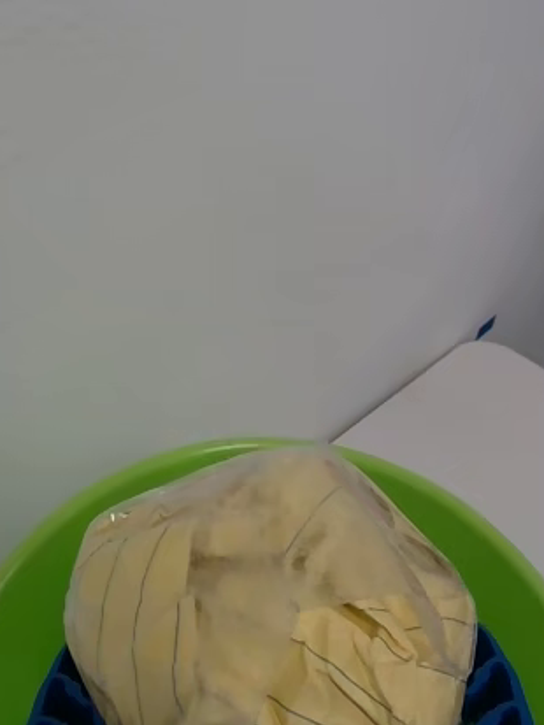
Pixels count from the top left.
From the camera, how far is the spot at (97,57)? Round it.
~23 cm
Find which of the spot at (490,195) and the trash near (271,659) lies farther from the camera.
the spot at (490,195)
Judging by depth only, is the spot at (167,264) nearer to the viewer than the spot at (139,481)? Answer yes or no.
no
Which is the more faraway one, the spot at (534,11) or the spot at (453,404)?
the spot at (453,404)
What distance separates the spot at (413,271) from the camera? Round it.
~49 cm
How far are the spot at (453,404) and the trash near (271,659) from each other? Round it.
~52 cm
